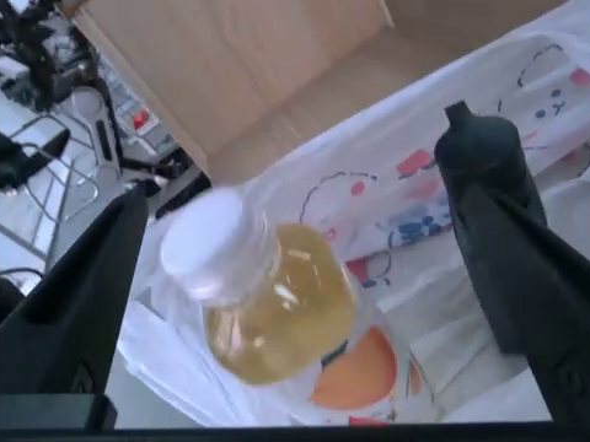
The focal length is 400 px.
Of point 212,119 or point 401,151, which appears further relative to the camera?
point 212,119

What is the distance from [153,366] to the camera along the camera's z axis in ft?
0.71

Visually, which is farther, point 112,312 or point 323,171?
point 323,171

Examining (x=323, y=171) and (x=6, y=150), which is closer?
(x=323, y=171)

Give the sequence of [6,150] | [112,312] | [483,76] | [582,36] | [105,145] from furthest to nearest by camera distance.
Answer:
[105,145]
[6,150]
[483,76]
[582,36]
[112,312]

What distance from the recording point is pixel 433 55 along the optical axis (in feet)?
1.43

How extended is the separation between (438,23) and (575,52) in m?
0.29

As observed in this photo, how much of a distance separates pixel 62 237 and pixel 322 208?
2.45 meters

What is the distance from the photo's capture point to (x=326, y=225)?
316mm

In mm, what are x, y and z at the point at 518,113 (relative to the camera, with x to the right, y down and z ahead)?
(150, -73, 280)

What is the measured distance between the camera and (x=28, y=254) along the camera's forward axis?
2.13 metres

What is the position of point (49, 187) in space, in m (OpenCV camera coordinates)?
(-1.724, -0.238, 2.715)

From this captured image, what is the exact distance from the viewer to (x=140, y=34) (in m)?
0.48

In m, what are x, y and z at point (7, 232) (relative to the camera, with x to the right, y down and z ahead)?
(-1.589, 0.065, 2.121)

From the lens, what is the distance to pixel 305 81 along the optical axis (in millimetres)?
545

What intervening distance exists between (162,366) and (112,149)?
1.53 meters

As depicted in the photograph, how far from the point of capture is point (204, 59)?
0.52 metres

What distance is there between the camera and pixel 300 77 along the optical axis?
21.85 inches

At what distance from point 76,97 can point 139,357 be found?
1.44 m

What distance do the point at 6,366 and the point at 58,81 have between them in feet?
4.85

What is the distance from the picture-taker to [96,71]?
1.43 meters

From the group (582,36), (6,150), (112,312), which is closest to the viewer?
(112,312)

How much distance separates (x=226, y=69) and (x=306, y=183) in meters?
0.31
